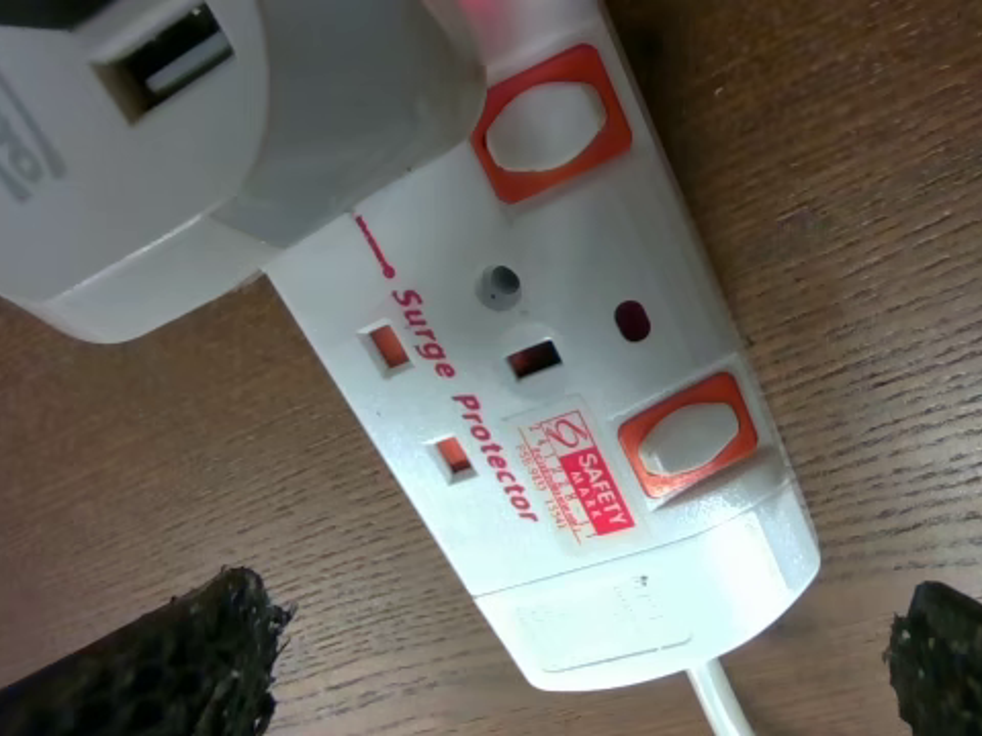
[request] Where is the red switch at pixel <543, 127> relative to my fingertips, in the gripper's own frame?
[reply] Left: 0.3 inches; up: 2.5 inches; forward: 1.1 inches
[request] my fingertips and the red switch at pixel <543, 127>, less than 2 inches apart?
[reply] No
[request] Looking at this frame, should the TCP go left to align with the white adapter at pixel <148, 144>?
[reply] Yes
